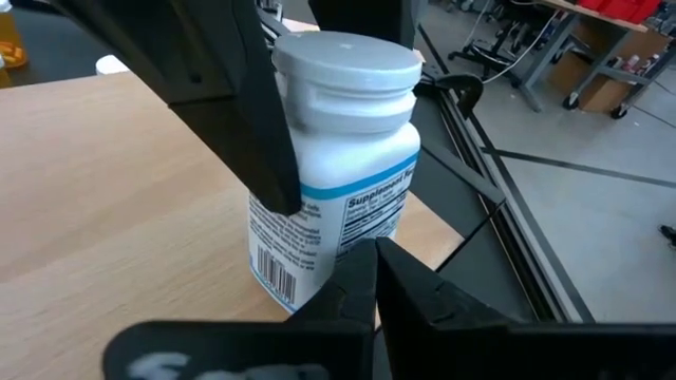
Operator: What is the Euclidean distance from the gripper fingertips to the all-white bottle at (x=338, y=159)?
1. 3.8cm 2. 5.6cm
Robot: 1
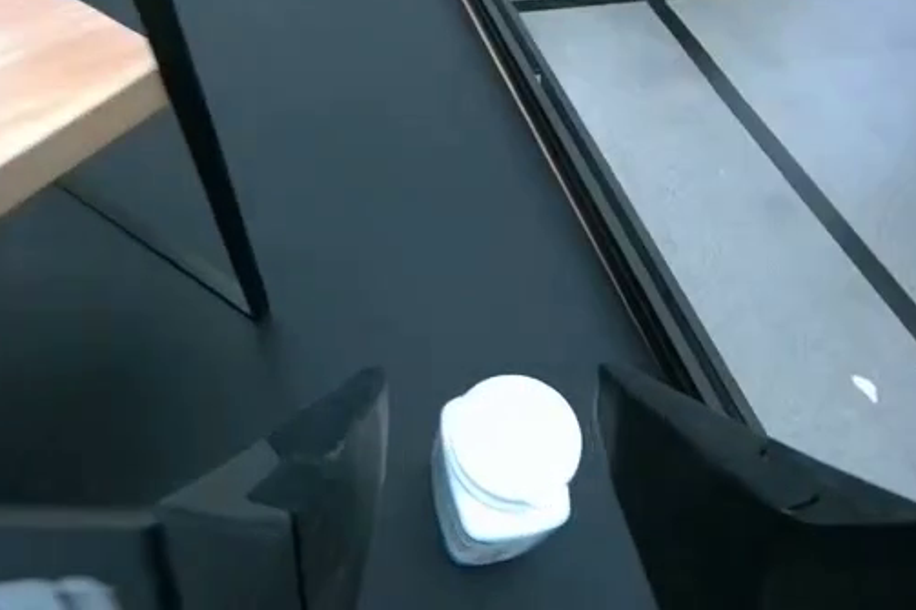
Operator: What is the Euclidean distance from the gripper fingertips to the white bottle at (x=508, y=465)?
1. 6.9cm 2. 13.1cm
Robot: 1
